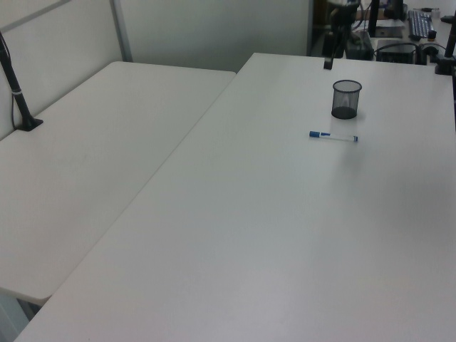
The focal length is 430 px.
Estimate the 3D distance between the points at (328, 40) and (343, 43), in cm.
12.3
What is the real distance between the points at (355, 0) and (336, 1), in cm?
4.3
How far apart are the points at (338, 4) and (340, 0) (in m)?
0.019
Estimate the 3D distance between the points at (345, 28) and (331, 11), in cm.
8.2
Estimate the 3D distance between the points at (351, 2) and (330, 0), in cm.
5.1
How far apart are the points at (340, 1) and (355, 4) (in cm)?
6.3
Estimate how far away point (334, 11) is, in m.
1.066
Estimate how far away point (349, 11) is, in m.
1.060
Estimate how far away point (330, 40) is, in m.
1.076
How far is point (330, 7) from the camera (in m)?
1.068
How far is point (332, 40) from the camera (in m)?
1.074
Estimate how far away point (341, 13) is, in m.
1.061
